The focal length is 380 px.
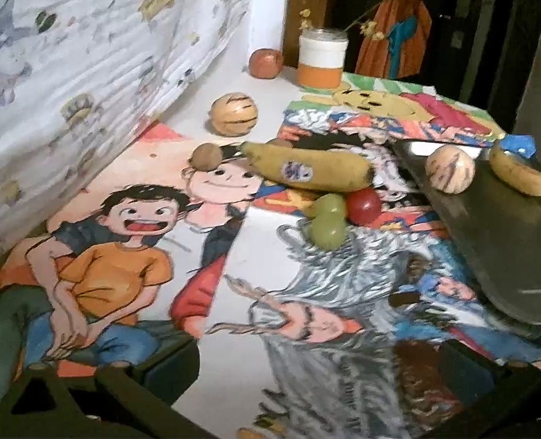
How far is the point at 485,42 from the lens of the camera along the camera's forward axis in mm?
2037

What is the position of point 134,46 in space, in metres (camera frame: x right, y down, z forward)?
(-0.125, -0.155, 0.292)

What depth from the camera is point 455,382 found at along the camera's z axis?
0.360 ft

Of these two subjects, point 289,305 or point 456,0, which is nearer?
point 289,305

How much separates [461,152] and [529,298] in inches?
6.70

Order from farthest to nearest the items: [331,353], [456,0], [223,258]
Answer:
[456,0] > [223,258] > [331,353]

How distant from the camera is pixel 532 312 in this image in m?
0.216

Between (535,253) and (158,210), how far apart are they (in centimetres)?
34.1

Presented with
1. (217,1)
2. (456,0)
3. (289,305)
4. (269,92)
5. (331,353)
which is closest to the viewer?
(331,353)

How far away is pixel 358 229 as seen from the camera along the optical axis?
0.974 ft

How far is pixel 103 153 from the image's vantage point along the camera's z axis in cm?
30.0

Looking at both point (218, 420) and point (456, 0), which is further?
point (456, 0)

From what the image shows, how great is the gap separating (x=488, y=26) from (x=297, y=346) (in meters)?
2.689

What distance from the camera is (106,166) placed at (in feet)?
1.080

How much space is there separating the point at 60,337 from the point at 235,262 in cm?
12.6

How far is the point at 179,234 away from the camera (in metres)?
0.279

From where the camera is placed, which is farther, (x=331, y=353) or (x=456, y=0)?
(x=456, y=0)

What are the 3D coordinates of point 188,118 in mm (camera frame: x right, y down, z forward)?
(-112, -136, 480)

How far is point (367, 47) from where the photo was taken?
101.1 centimetres

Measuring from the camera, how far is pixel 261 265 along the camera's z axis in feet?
0.820

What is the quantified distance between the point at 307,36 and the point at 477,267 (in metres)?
0.510

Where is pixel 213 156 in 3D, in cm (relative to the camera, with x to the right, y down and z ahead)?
(-5.6, -6.1, 35.7)

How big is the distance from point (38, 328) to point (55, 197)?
10.2cm
